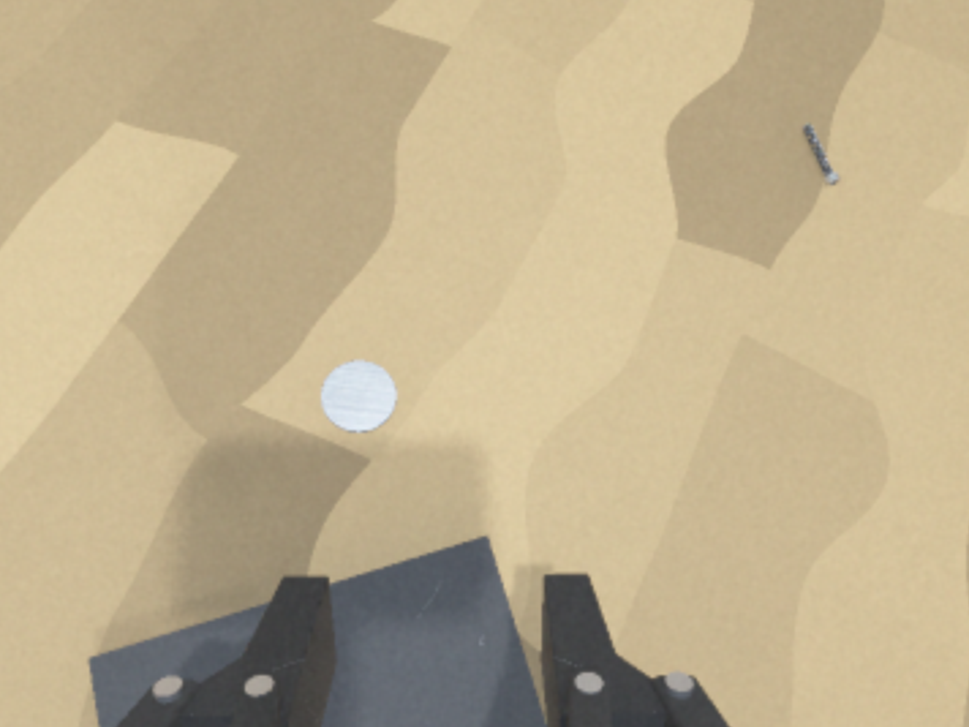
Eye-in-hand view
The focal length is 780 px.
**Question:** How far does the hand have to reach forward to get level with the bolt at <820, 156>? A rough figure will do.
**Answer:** ~12 cm

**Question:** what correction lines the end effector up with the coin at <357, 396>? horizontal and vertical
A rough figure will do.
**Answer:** left by 2 cm / up by 3 cm

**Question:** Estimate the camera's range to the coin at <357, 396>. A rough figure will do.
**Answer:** ~21 cm

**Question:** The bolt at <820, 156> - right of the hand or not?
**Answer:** yes

